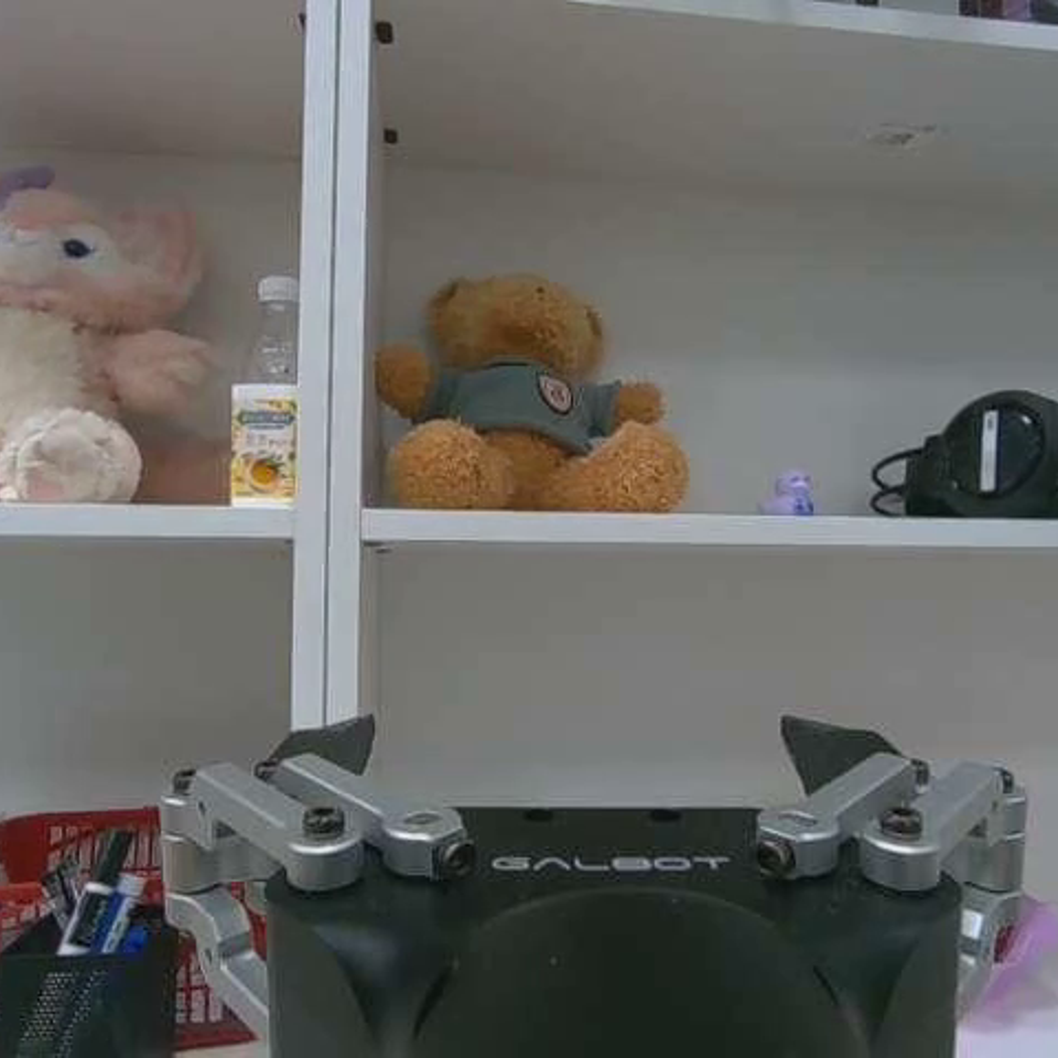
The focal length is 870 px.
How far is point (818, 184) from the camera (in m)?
0.787
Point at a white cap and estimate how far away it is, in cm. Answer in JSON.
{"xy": [276, 287], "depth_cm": 62.8}
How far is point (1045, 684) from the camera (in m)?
0.822
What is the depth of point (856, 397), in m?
0.811
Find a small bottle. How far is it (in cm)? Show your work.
Location: (263, 397)
Edges: (234, 391), (296, 391)
Apparent size = 296 - 234 = 62 px
Physical size ≈ 3.8 cm
Depth = focal length × physical size / apparent size = 870 × 3.8 / 62 = 53.3 cm
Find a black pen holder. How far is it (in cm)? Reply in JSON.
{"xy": [60, 1003], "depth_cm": 43.9}
